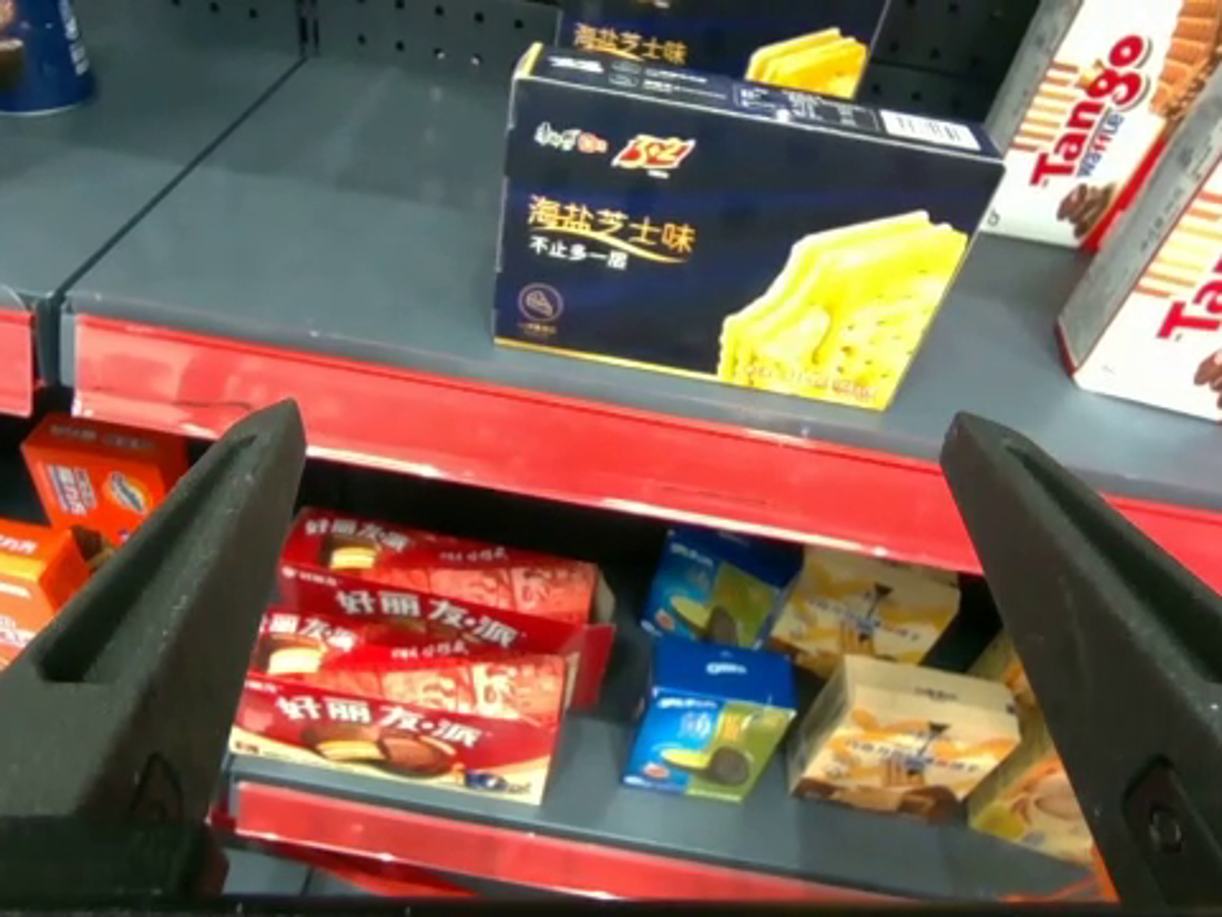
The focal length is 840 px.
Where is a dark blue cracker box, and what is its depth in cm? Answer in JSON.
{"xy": [742, 217], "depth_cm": 24.8}
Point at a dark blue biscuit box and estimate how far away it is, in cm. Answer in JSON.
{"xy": [719, 704], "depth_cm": 47.7}
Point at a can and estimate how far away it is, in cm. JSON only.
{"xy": [11, 39], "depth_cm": 35.2}
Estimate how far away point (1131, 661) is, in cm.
8.1
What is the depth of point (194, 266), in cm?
30.7
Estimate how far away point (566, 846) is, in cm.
52.8
